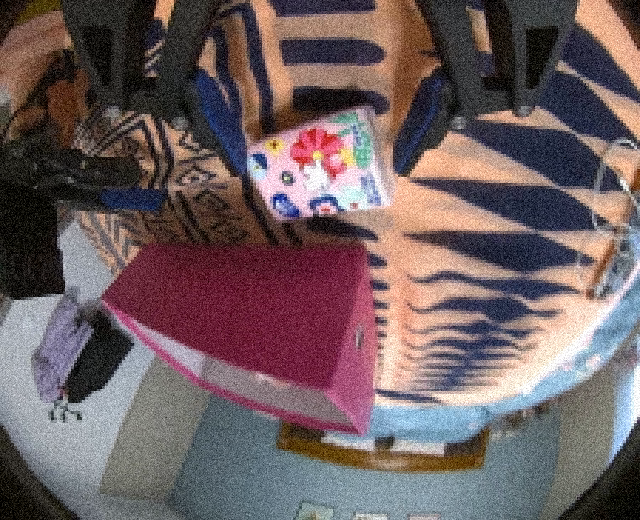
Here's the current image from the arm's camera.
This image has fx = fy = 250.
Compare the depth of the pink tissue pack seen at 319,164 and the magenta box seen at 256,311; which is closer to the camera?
pink tissue pack

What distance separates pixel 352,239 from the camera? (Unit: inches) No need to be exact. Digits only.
7

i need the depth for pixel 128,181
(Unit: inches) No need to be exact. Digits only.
6

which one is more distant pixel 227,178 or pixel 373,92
pixel 227,178

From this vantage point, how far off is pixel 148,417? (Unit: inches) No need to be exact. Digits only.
48

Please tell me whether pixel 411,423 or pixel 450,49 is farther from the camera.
pixel 411,423

